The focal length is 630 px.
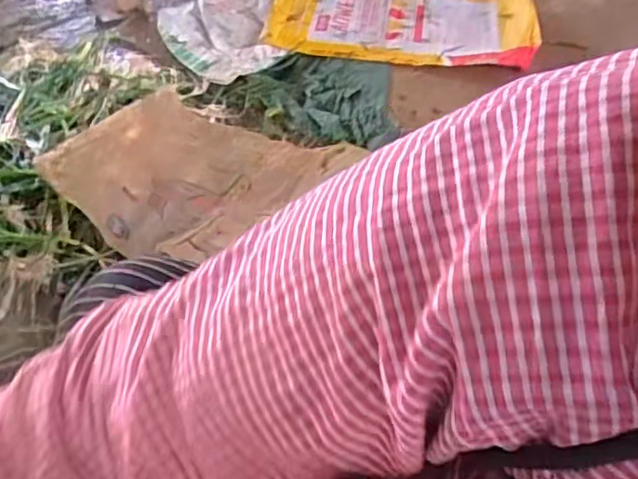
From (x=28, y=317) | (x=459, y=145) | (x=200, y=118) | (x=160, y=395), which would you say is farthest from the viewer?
(x=200, y=118)

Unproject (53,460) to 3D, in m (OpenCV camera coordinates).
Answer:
(-0.120, 0.100, 0.292)

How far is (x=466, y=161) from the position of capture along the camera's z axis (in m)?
0.19

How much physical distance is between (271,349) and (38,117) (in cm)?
100.8

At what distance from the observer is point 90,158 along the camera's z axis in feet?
3.33

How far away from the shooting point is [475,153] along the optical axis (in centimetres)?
18.9

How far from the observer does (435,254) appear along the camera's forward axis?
190mm

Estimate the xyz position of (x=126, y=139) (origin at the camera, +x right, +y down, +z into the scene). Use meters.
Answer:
(-0.340, -0.178, 1.099)

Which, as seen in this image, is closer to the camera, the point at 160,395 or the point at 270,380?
the point at 270,380

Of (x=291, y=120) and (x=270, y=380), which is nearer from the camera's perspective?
(x=270, y=380)

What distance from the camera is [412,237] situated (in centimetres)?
19.3

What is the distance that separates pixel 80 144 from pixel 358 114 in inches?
24.42

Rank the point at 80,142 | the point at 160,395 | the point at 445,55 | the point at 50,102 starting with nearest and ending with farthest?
the point at 160,395, the point at 80,142, the point at 50,102, the point at 445,55

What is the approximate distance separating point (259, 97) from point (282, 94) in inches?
2.15

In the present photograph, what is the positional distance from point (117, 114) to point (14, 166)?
0.21 meters

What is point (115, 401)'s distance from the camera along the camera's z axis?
283 millimetres

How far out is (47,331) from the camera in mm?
849

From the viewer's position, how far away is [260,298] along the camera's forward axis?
0.773ft

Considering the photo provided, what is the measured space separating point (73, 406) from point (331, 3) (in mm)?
1492

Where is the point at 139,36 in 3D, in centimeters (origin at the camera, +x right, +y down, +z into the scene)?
(-46.6, -52.6, 158.9)

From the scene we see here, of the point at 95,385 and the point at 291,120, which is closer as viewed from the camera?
the point at 95,385

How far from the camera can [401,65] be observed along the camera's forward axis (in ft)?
4.87

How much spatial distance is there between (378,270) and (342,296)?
0.056 feet
